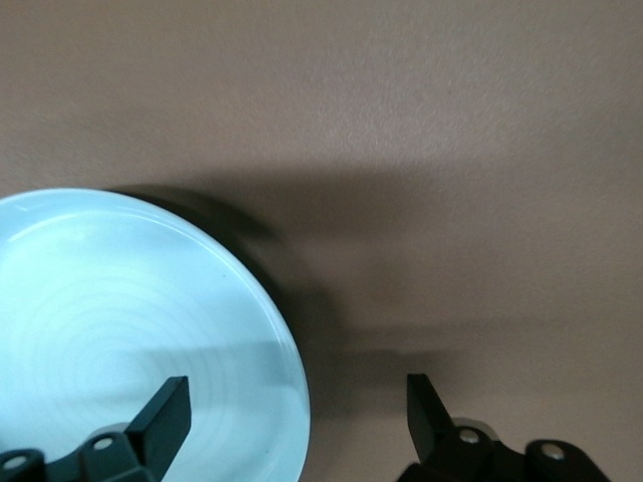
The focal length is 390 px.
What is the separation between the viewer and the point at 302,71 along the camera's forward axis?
0.151m

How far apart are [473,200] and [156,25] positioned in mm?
144

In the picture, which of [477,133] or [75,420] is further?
[75,420]

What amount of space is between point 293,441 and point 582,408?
0.127m

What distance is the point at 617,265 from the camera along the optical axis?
15.5 cm

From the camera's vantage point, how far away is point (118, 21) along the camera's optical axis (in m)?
0.153

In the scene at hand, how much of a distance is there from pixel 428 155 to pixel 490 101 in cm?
3.0

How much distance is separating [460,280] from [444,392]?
52mm

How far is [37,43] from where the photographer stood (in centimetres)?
15.7

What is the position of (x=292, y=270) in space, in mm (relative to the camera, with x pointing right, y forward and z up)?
(-14, 169, -12)

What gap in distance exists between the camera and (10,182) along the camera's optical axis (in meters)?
0.170

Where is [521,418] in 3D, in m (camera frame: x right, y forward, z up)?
(0.088, 0.171, -0.078)

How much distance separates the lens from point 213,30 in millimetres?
151

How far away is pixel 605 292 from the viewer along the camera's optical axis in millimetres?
158

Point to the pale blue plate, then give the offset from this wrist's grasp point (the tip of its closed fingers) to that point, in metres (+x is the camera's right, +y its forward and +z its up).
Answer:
[121, 332], offset (-0.083, 0.015, 0.018)

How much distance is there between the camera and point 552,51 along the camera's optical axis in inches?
5.61

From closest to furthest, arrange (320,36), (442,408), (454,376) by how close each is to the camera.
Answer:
(442,408), (320,36), (454,376)

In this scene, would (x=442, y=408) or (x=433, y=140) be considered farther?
(x=433, y=140)
